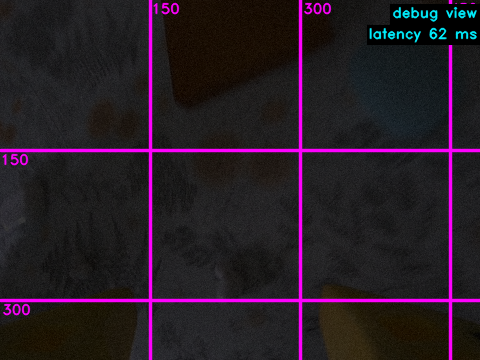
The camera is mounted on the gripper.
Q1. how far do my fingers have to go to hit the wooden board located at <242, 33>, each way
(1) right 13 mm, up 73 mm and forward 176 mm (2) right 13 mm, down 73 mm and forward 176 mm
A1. 1

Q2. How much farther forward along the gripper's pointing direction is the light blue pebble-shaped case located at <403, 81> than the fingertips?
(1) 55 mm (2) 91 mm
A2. 2

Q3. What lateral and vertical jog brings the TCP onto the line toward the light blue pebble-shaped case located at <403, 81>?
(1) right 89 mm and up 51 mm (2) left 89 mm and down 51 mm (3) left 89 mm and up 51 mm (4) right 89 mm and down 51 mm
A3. 1

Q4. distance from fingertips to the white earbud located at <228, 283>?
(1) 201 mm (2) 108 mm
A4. 2

